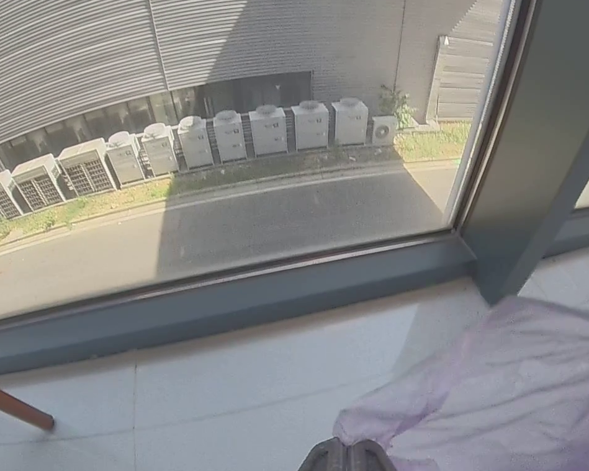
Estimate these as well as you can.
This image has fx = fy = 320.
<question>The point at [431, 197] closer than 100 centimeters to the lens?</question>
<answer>yep</answer>
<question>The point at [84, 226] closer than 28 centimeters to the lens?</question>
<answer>nope</answer>
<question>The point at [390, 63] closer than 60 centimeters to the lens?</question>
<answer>yep</answer>
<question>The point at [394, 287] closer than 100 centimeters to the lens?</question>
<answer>yep</answer>
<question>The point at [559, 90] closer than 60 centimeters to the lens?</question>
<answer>yep</answer>
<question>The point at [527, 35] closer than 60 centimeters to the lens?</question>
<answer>yep</answer>
